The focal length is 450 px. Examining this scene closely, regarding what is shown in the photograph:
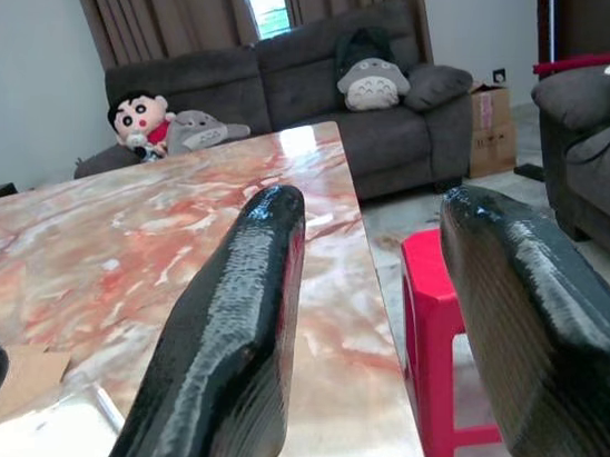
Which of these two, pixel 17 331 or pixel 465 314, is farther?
pixel 17 331

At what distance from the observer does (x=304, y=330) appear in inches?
12.95

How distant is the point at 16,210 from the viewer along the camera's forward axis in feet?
2.775

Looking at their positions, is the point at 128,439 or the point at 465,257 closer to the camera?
the point at 128,439

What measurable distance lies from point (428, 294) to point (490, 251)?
0.761 metres

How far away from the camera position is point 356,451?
0.233 m

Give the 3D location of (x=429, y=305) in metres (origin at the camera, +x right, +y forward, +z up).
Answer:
(0.217, 0.796, -0.134)

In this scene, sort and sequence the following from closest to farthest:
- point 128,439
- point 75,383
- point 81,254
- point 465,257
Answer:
point 128,439 < point 465,257 < point 75,383 < point 81,254

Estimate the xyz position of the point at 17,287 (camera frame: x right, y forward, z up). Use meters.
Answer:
(-0.329, 0.516, -0.067)

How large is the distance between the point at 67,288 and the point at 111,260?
56 mm

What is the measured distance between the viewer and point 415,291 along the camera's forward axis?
0.825m

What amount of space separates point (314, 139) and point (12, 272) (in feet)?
1.649

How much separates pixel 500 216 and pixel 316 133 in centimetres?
79.1

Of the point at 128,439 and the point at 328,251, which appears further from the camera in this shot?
the point at 328,251

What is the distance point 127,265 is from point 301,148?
0.380 metres

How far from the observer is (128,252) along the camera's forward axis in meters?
0.529

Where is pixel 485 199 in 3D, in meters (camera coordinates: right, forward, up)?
(0.034, 0.084, 0.006)

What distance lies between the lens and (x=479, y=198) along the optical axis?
0.281 ft

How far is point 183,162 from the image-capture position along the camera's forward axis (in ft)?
2.859

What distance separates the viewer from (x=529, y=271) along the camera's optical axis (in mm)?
64

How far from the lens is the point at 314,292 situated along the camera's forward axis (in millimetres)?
368

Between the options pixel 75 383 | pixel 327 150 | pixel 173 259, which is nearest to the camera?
pixel 75 383

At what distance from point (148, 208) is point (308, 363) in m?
0.452
